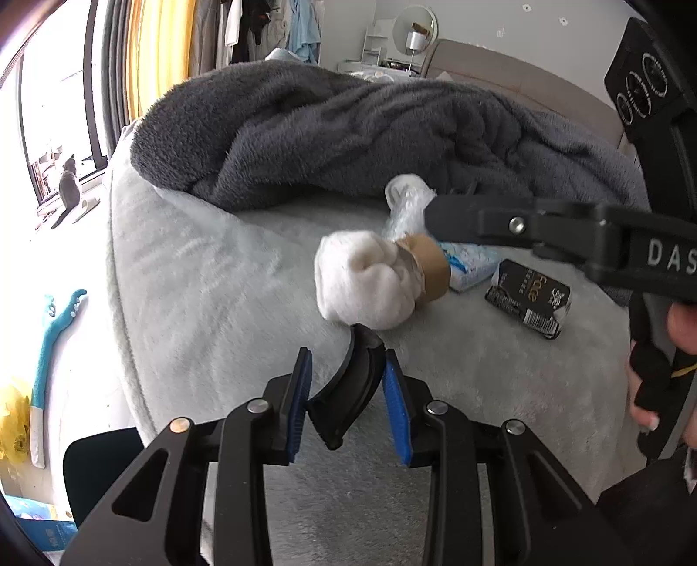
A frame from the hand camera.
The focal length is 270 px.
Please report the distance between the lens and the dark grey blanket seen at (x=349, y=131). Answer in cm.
22.0 cm.
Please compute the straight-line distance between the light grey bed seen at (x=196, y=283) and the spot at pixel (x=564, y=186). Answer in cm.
43.9 cm.
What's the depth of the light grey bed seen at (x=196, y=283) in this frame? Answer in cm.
16.2 cm.
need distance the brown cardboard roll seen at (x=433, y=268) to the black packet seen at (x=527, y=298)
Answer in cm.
9.9 cm.
